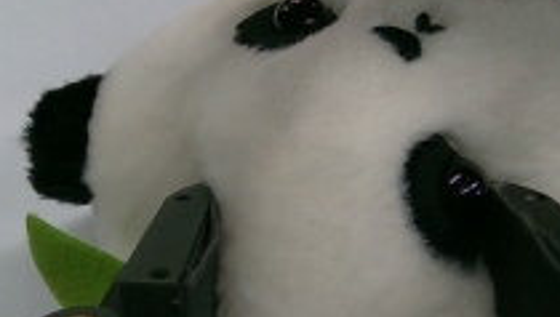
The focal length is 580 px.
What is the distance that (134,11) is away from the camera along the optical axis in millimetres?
239

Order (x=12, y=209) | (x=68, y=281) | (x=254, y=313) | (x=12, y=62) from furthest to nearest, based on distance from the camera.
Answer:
(x=12, y=62)
(x=12, y=209)
(x=68, y=281)
(x=254, y=313)

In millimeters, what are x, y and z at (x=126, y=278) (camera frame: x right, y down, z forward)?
(-18, 15, 70)

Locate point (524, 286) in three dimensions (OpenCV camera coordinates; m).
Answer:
(0.033, 0.017, 0.075)

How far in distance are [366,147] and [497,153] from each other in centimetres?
2.2

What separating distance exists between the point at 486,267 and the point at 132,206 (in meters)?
0.07

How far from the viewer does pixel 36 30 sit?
219 mm

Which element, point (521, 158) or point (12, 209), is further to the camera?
point (12, 209)

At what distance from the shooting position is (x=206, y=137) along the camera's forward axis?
0.11 m

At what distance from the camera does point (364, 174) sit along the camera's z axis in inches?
3.95

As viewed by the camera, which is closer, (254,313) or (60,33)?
(254,313)

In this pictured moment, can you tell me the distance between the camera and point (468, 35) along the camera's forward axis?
11.0cm

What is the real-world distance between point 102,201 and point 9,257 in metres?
0.06

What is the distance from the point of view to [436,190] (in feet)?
0.30

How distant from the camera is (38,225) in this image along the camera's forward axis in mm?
137

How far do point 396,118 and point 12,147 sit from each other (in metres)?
0.13

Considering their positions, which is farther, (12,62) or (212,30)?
(12,62)

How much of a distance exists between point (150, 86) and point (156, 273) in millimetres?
66

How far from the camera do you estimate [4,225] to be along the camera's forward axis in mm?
169

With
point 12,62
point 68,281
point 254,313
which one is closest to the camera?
point 254,313

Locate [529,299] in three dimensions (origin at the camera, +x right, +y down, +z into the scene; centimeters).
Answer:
(3.3, 1.9, 7.4)

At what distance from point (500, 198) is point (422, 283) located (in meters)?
0.02

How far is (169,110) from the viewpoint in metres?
0.12
